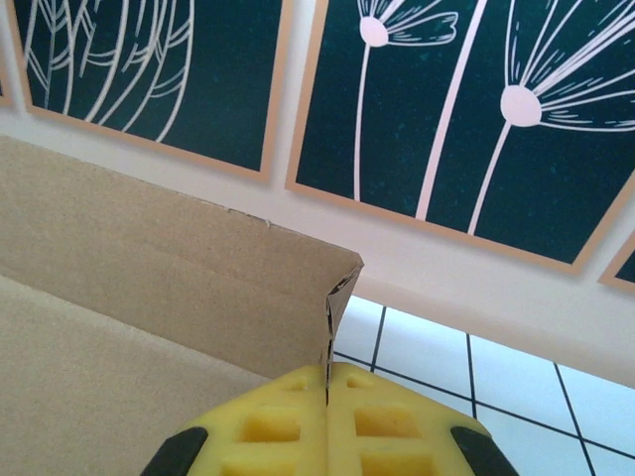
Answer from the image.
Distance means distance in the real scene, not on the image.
Pixel (370, 154) to pixel (194, 172), how far?
Answer: Around 211 millimeters.
From this vantage point, how far off is pixel (550, 404)?
Answer: Estimated at 387 millimeters.
Say how far pixel (194, 96) is from pixel (309, 214).
Answer: Somewhere around 180 millimeters.
Please report the distance between the lens and pixel (370, 154).
Answer: The camera is 406 millimeters from pixel (370, 154).
What's the camera depth reading for pixel (309, 214)?
Answer: I'd say 456 millimeters.
How far back from the lens is pixel (265, 179)?
Answer: Estimated at 450 millimeters.
